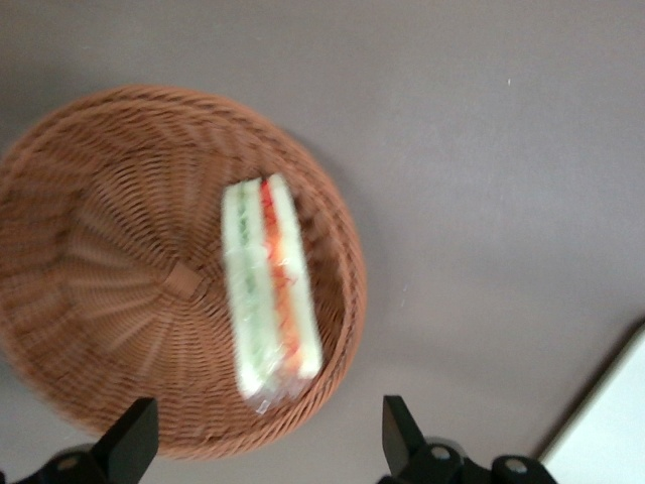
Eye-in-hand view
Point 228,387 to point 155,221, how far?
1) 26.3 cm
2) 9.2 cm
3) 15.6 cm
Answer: 3
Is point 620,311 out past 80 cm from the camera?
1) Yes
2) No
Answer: 2
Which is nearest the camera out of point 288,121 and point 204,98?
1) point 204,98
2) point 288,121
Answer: 1
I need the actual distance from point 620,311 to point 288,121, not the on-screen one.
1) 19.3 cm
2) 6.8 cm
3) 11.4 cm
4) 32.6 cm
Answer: 4
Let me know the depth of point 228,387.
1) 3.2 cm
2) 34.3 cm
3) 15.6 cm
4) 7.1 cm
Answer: 2
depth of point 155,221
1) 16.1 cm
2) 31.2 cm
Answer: 2
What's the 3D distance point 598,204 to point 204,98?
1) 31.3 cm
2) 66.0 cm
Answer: 1
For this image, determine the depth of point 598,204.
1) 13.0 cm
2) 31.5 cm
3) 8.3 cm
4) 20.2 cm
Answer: 2
